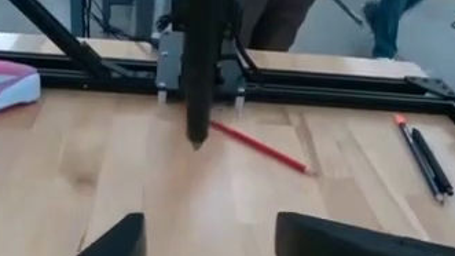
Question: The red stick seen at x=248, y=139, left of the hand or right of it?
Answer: Pretty sure it's right.

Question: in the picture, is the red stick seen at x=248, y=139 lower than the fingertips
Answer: No.

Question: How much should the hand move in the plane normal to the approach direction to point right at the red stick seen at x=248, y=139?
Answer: The gripper should go 2.9 in to the right and 4.7 in down.

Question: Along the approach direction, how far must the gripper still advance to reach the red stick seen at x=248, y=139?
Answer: 16.8 in more.

